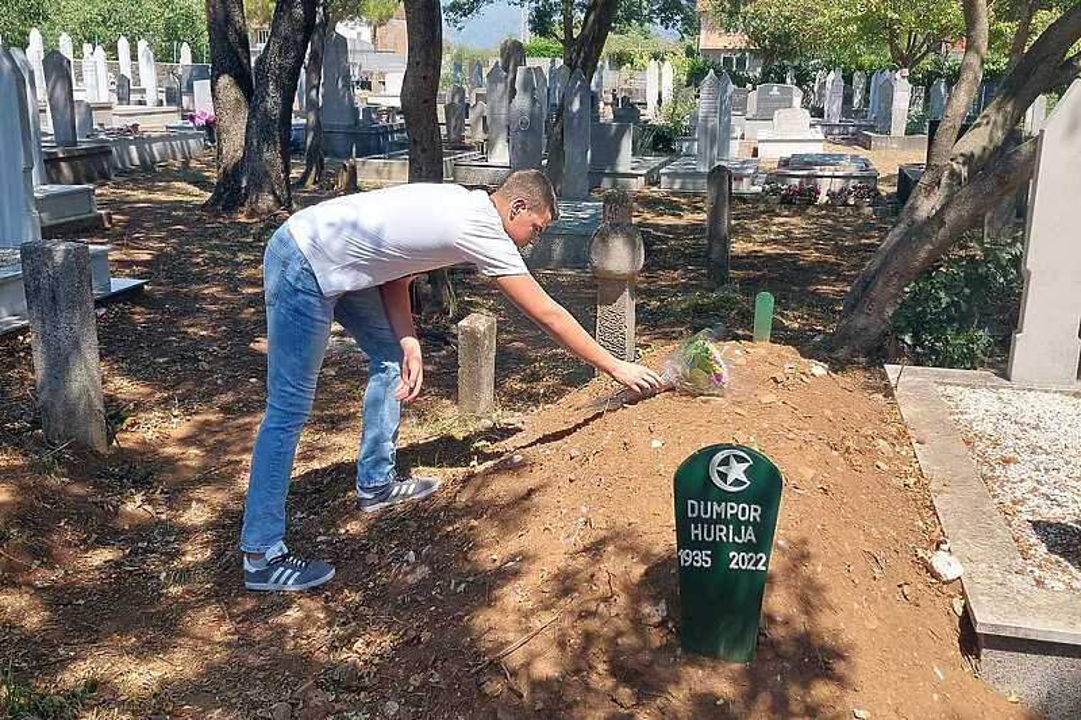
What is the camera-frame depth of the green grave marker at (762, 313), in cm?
578.9
